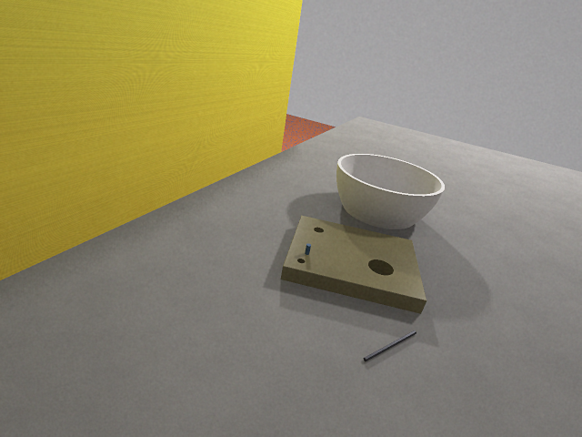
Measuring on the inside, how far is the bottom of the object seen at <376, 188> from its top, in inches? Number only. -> 2.2
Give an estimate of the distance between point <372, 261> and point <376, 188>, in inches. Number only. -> 4.1
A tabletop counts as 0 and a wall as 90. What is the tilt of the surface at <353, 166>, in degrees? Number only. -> 79
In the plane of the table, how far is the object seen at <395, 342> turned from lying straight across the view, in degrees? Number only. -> 34
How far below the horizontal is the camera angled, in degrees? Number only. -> 29
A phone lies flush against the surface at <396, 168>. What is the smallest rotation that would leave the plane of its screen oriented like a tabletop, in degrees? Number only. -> 81
